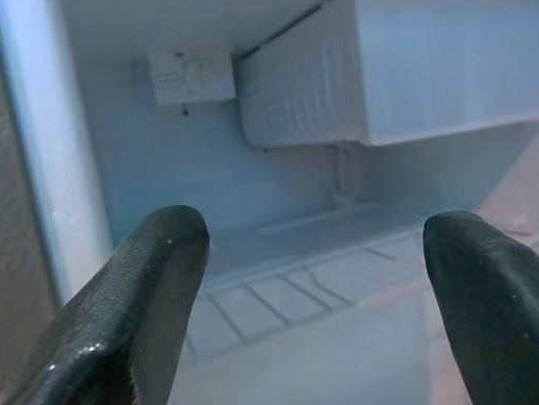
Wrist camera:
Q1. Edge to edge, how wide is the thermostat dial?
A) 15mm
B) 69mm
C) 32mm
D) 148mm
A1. C) 32mm

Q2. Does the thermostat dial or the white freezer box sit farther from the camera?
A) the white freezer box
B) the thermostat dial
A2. B) the thermostat dial

